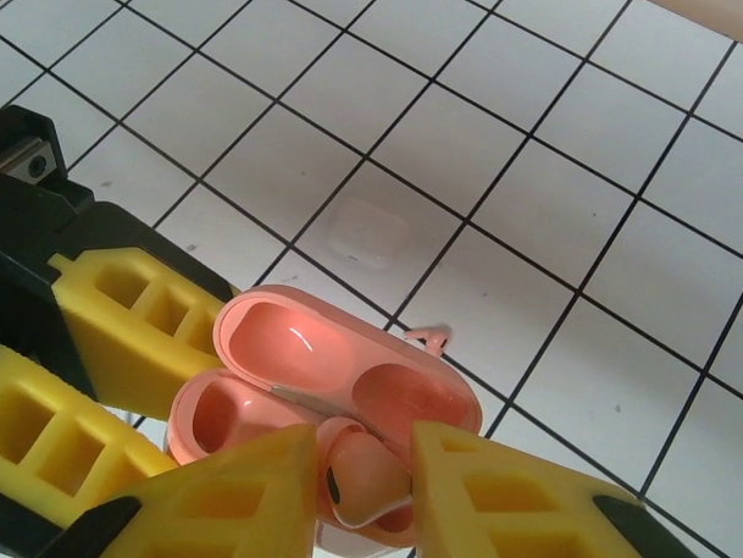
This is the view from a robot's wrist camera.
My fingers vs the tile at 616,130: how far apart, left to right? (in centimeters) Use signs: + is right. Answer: 22.3
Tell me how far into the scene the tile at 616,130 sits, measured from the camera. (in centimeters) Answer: 40.8
